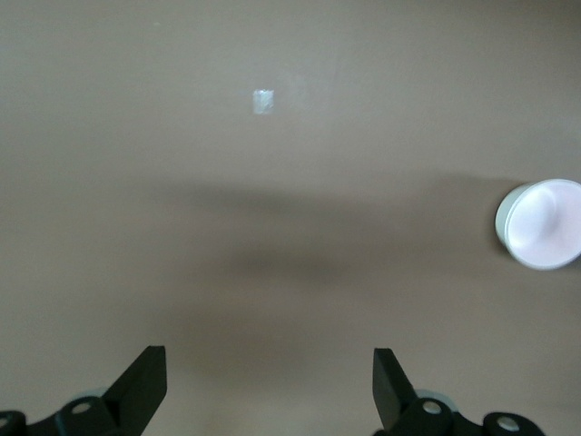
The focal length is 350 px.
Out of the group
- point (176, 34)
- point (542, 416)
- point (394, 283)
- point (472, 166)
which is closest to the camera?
point (176, 34)

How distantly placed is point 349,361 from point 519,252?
0.300 m

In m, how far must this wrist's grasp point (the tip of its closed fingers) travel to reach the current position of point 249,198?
0.347

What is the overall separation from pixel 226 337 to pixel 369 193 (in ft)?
1.014

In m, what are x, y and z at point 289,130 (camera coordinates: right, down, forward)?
(-0.006, -0.123, 0.472)

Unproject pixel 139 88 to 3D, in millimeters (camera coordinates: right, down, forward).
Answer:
(-201, -174, 457)

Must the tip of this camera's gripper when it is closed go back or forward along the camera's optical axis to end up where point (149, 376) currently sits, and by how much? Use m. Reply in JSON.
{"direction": "back", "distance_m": 0.031}

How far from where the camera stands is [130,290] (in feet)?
1.729

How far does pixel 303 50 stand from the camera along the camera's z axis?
0.448 meters

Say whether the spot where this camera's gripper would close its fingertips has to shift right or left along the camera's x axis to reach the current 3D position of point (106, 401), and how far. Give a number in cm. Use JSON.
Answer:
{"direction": "left", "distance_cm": 5.0}

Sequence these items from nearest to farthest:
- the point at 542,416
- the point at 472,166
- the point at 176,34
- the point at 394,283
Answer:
1. the point at 176,34
2. the point at 472,166
3. the point at 394,283
4. the point at 542,416

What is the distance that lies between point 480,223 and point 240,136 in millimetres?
365

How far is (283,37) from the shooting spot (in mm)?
444

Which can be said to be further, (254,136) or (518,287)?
(518,287)

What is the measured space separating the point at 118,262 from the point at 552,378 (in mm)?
712

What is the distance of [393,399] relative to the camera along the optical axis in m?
0.117

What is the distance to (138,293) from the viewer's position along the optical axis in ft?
1.735

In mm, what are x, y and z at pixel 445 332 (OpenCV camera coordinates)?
(239, 174, 549)

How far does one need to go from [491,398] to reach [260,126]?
1.877 feet

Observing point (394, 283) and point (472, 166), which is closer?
point (472, 166)

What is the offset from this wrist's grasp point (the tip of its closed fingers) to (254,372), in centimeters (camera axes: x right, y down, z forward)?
(-5.2, 18.0, 39.8)

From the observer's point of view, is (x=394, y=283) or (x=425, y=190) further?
(x=394, y=283)

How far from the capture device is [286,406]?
57.8cm

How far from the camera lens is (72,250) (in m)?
0.511

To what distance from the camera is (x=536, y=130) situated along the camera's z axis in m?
0.477

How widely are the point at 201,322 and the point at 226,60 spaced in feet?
1.236

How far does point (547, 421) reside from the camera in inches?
23.30
